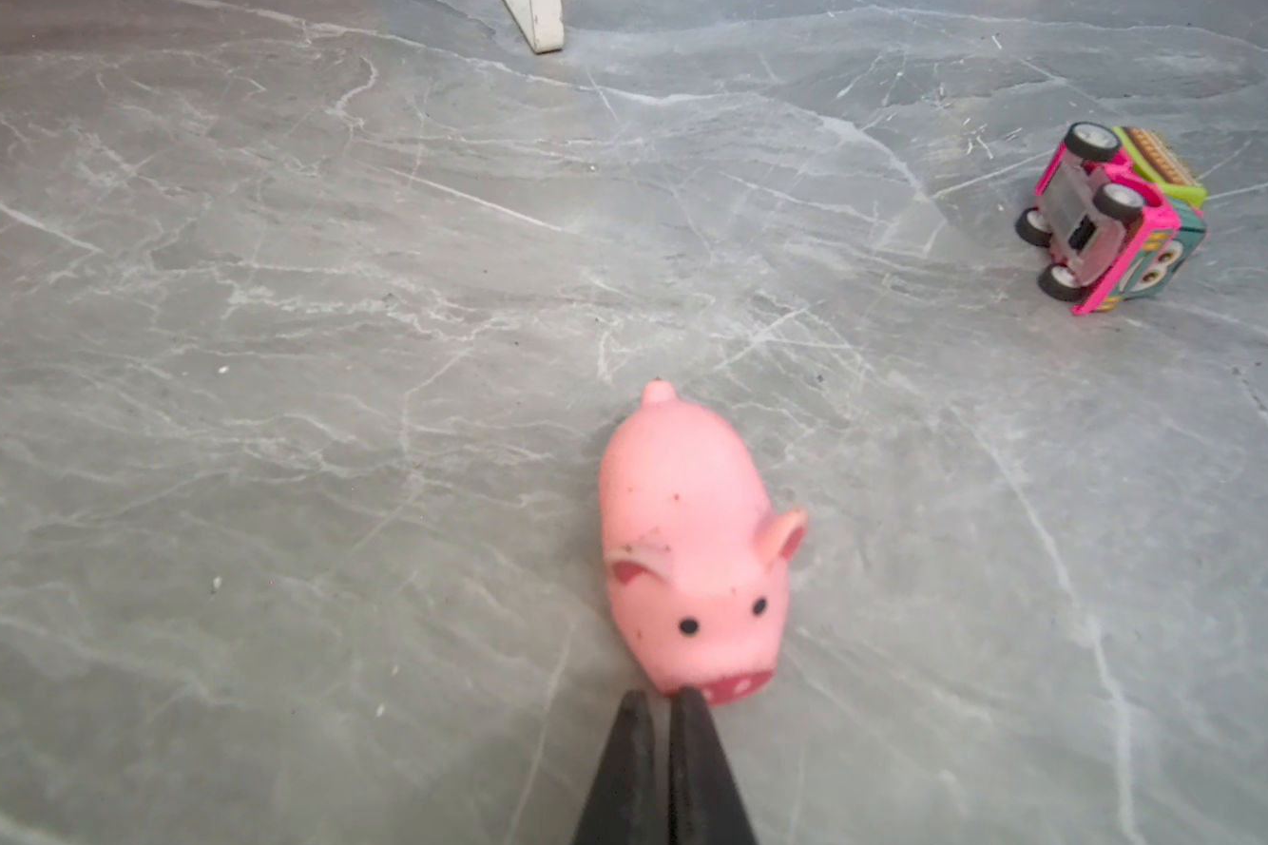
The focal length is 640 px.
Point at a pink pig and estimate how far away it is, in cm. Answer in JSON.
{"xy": [701, 543], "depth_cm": 9.8}
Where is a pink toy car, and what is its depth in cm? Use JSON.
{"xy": [1114, 218], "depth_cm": 15.4}
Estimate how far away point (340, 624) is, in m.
0.12
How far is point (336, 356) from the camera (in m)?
0.15
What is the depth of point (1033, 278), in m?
0.18
